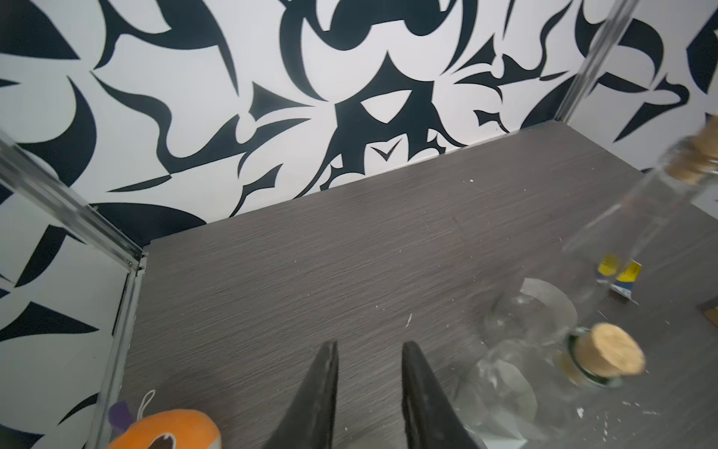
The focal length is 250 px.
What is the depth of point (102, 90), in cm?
36.5
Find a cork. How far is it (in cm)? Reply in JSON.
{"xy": [607, 353], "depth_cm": 12.8}
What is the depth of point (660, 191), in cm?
16.6
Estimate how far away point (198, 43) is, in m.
0.371
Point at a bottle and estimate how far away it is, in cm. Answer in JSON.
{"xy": [629, 225], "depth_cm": 18.8}
